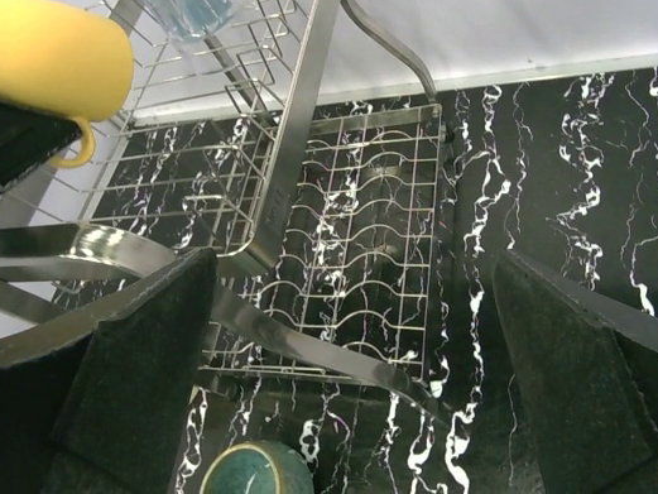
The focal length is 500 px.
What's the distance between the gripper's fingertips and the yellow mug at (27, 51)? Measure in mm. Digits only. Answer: 262
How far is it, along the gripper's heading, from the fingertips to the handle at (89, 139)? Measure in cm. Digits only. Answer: 15.9
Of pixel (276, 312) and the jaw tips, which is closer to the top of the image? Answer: The jaw tips
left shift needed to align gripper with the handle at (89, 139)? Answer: Yes
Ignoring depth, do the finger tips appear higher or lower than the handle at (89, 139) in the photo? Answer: Lower
